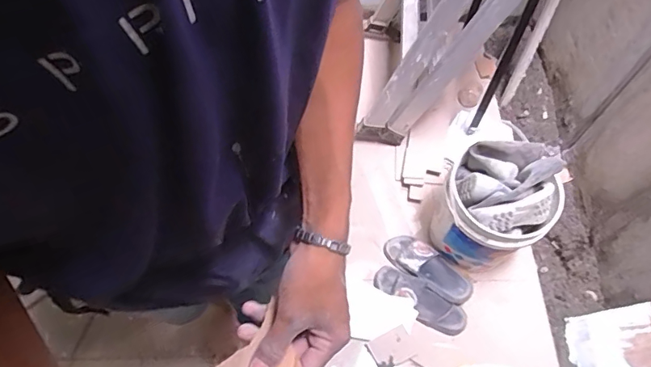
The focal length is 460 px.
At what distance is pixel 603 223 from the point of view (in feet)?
4.77

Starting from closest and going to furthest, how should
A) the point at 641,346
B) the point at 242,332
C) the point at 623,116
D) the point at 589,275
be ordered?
the point at 242,332, the point at 641,346, the point at 623,116, the point at 589,275

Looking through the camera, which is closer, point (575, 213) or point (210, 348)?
point (210, 348)

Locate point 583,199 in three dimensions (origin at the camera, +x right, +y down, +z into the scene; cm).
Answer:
(87.6, 5.3, 157.1)

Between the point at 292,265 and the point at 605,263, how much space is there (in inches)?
54.89

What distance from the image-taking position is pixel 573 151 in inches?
63.84

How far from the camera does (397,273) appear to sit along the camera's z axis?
1422mm

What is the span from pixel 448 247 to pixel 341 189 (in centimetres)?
106.2

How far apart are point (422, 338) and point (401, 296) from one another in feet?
0.43

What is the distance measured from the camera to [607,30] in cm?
141.8

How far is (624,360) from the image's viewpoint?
1.25 meters

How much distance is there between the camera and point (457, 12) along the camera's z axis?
1182 millimetres

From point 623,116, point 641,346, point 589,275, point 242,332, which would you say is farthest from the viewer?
point 589,275

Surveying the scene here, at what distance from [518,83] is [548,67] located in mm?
122

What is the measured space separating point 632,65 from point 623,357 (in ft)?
2.65

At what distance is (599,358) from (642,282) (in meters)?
0.24

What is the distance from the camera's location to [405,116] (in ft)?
5.19

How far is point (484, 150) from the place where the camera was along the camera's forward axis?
1.25 meters

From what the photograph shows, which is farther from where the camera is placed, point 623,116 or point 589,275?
point 589,275

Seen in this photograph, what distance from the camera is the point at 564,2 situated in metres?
1.67

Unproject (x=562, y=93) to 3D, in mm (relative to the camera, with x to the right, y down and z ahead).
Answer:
(864, -328, 1686)

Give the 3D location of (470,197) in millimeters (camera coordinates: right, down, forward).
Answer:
(379, 37, 1211)

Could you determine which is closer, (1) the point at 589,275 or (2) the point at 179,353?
(2) the point at 179,353
